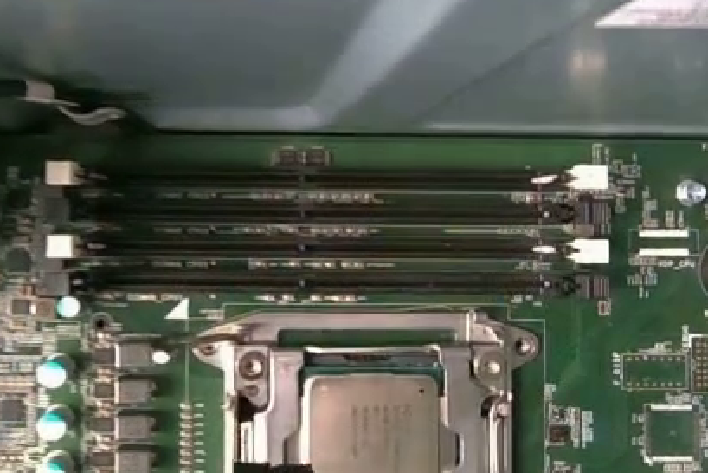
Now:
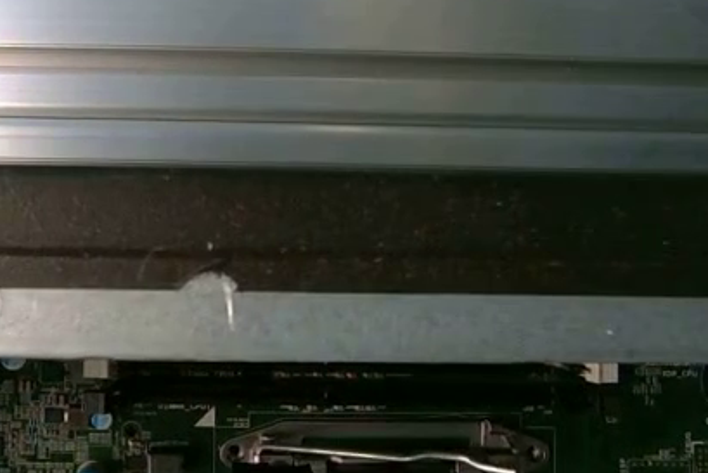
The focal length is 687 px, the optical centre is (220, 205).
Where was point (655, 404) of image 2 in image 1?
[650, 296]
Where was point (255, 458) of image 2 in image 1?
[229, 352]
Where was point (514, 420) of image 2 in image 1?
[502, 312]
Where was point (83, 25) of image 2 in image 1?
out of view
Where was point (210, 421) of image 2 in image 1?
[182, 313]
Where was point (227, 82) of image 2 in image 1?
out of view
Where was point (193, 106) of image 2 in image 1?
hidden
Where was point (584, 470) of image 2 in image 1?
[576, 364]
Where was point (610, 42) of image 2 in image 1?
out of view
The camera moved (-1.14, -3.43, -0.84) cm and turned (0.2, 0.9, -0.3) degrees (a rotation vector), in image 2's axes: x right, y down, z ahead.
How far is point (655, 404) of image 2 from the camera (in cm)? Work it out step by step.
Match in image 1: (650, 296)
Lens distortion: small
Without the rotation = (650, 296) rotated by (-0.2, -0.9, 0.3) degrees = (635, 300)
Parallax in y = 300 - 404 = -104 px
Pixels from centre = 300 - 205 = 95 px
Depth = (focal length * move down - pixels from centre * move ahead) / parallax = (687 * (-3.43) - 95 * (-0.84)) / (-104) = (-2356.41 - (-79.8)) / (-104) = -2276.61 / (-104) = 21.9 cm
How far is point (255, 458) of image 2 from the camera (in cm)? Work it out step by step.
Match in image 1: (229, 352)
Lens distortion: small
Without the rotation = (229, 352) rotated by (-0.2, -0.9, 0.3) degrees = (217, 355)
Parallax in y = 355 - 458 = -103 px
Pixels from centre = 355 - 205 = 150 px
Depth = (focal length * move down - pixels from centre * move ahead) / parallax = (687 * (-3.43) - 150 * (-0.84)) / (-103) = (-2356.41 - (-126)) / (-103) = -2230.41 / (-103) = 21.7 cm
